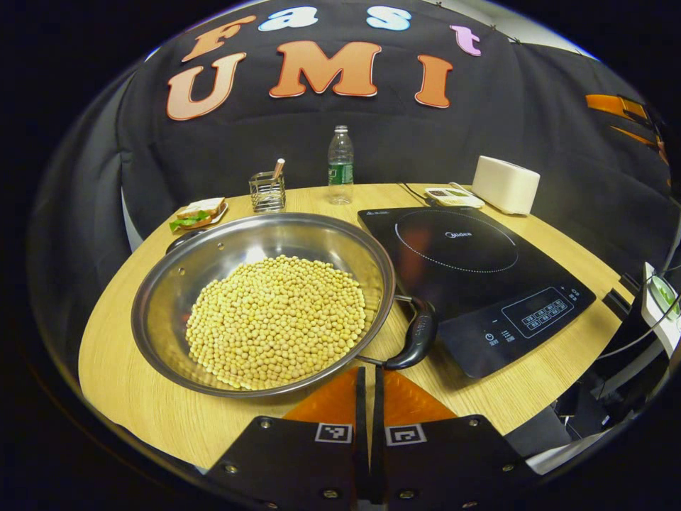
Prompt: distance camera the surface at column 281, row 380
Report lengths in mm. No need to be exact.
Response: 152 millimeters

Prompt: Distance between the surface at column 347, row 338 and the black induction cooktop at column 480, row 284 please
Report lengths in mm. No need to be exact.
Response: 162 millimeters

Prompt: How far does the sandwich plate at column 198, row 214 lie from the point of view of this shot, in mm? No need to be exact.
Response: 470 millimeters

